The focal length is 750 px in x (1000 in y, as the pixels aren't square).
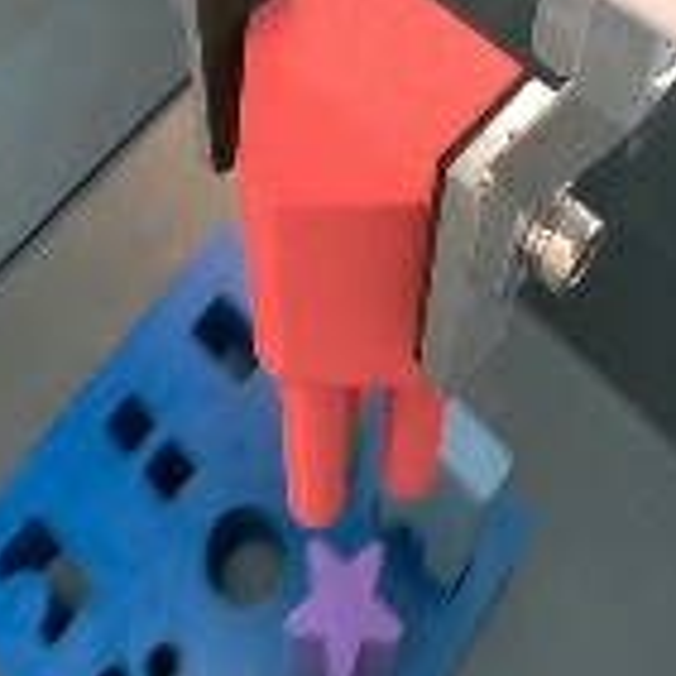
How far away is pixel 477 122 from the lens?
0.12 metres

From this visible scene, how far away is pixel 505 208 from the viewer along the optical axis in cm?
10.5

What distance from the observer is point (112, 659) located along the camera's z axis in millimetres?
367

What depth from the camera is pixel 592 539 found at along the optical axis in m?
0.45

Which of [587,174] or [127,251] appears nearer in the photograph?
[587,174]

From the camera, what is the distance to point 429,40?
13.5 centimetres

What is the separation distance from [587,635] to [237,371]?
0.787 ft

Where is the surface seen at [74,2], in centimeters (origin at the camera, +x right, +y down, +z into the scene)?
(-18.6, -17.8, 52.5)

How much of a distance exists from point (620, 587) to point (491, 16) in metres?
0.26

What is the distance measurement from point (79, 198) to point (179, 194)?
0.07 m

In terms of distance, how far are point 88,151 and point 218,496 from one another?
0.24 m

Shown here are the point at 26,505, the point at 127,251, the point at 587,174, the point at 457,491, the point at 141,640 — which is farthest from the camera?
the point at 127,251

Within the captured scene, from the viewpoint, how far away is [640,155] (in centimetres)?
41.0

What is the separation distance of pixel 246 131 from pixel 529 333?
39.6 centimetres

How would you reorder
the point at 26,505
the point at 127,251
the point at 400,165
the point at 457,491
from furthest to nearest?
the point at 127,251 > the point at 26,505 > the point at 457,491 > the point at 400,165

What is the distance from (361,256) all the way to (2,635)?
1.068ft

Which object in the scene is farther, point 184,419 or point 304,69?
point 184,419

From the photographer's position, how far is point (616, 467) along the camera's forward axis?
46.2 centimetres

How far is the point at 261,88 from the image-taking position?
0.13 meters

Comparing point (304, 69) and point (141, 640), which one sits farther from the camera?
point (141, 640)

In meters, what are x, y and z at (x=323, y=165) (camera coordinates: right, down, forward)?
(-0.002, -0.021, 0.122)

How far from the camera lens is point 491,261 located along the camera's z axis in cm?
11.1

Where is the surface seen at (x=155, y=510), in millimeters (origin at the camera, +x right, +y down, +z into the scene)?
(-98, 70, 396)
